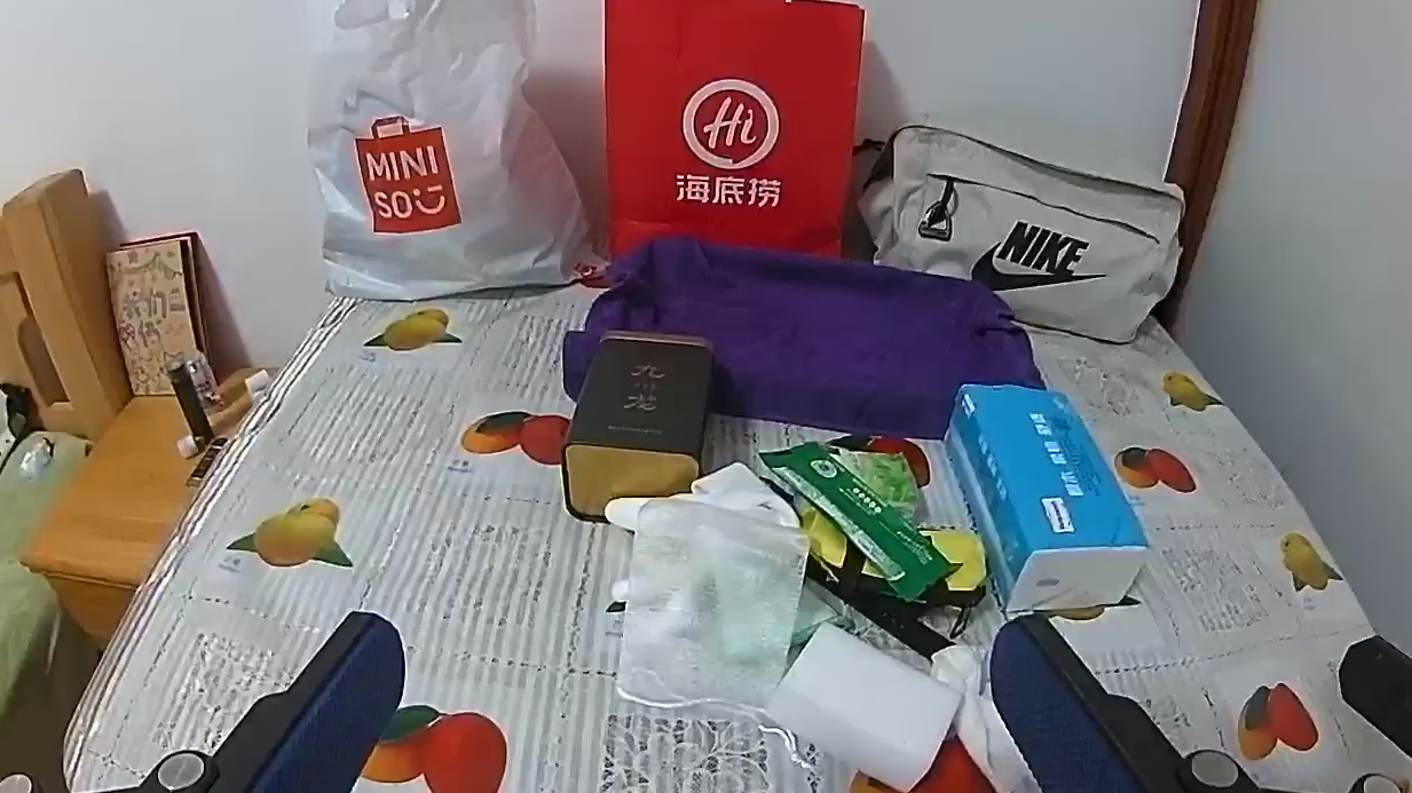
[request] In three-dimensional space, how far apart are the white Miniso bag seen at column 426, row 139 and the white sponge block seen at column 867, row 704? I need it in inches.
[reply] 19.9
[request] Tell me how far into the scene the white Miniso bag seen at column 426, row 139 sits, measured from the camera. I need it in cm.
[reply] 50.3
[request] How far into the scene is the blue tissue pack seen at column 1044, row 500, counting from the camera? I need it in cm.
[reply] 37.5
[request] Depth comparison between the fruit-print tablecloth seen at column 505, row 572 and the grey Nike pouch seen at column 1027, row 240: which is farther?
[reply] grey Nike pouch
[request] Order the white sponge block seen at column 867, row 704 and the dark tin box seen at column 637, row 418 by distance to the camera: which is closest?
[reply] white sponge block
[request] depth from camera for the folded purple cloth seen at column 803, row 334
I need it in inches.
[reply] 23.8
